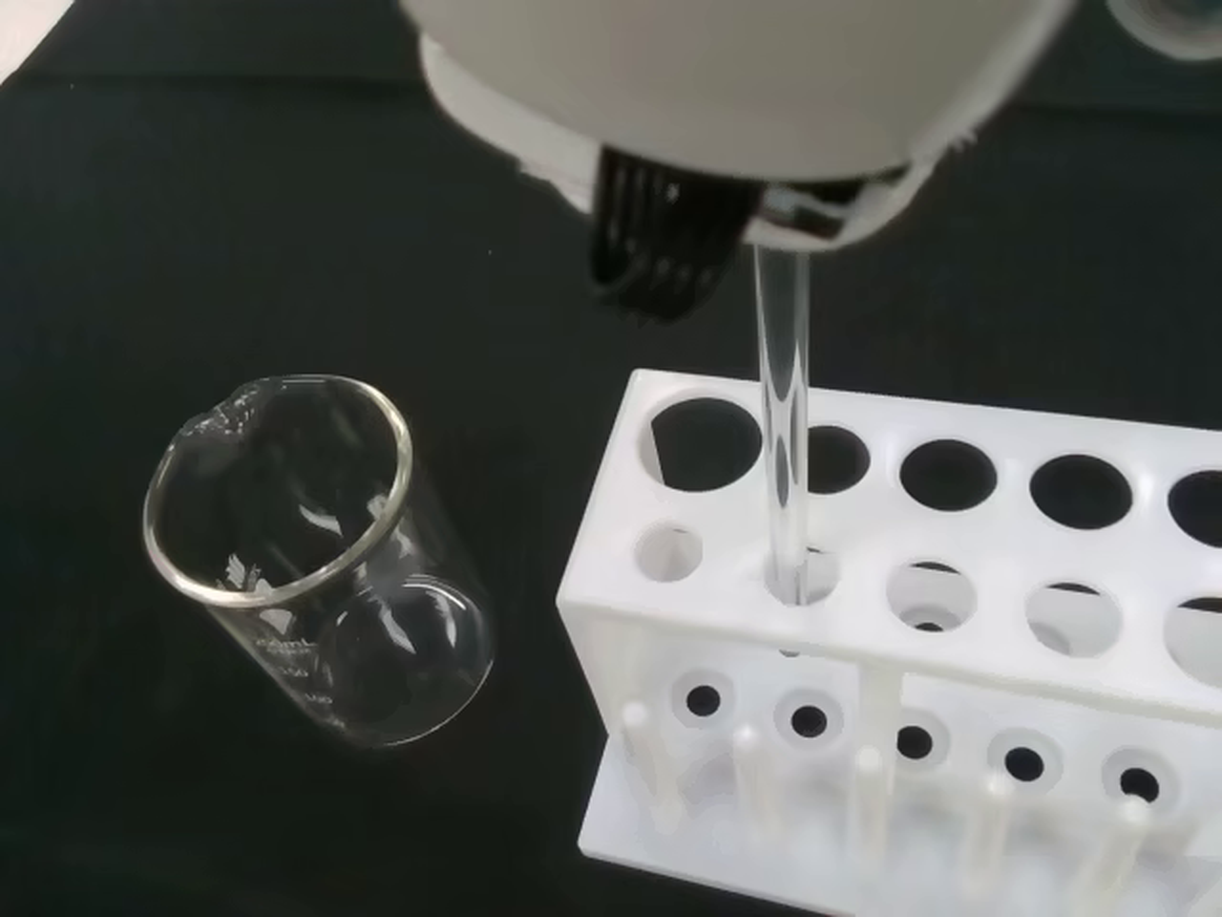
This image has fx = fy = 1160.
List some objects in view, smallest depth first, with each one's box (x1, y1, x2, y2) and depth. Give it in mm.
1. white test tube rack: [558, 371, 1222, 917], 326 mm
2. clear glass beaker: [143, 376, 493, 747], 337 mm

